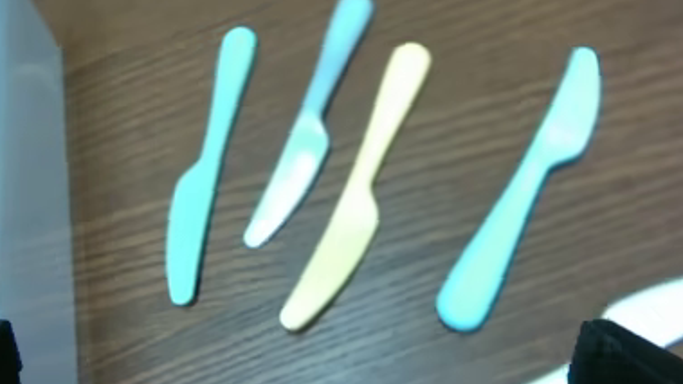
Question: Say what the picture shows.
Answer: The picture shows pastel-coloured knives lying on a brown wood-grain surface, with parts of a dark gripper at the lower edges.

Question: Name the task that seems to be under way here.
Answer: Picking up or sorting toy-like knives

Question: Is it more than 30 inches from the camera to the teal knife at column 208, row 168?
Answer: No

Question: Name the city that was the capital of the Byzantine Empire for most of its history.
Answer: Constantinople

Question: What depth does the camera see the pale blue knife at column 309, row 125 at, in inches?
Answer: 12.8 inches

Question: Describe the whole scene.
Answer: Several pastel-coloured knives lie spread out on a brown wood-grain surface, in shades of teal, pale blue and yellow. A pale, translucent-looking object runs along the left edge. Dark gripper tips show at the lower corners, with a whitish object partly in view beside the right one.

